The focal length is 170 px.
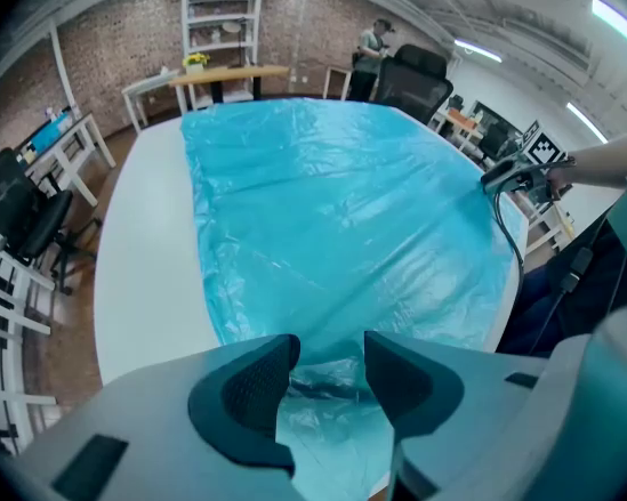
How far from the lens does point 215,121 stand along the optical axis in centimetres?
25.6

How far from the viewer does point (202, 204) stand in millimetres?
161

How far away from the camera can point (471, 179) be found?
0.968ft

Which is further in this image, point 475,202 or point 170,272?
point 475,202

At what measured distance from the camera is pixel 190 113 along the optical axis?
0.272 meters

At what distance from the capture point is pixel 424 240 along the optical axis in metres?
0.176

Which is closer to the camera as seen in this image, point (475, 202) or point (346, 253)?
point (346, 253)

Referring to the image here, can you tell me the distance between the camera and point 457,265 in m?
0.162

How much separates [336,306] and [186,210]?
0.547 feet

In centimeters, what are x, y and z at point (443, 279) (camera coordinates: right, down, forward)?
(13.4, 3.0, 15.0)

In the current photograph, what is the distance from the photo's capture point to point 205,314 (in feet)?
0.359

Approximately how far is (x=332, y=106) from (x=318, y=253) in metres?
0.437

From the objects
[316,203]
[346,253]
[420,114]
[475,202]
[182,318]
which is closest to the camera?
[182,318]

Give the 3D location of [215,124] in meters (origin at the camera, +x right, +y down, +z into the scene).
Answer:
(-0.181, -0.226, 0.249)

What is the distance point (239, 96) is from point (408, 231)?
338.5 centimetres

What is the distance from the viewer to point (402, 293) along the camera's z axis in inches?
5.40

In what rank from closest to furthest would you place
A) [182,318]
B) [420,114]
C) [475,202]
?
[182,318] < [475,202] < [420,114]

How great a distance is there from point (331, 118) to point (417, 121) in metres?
0.379

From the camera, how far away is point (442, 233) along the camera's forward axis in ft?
0.613

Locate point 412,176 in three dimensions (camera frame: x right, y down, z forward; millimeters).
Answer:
(163, -123, 244)

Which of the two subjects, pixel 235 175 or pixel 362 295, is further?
pixel 235 175

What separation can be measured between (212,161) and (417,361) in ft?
0.923

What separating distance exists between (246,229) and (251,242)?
1.5cm
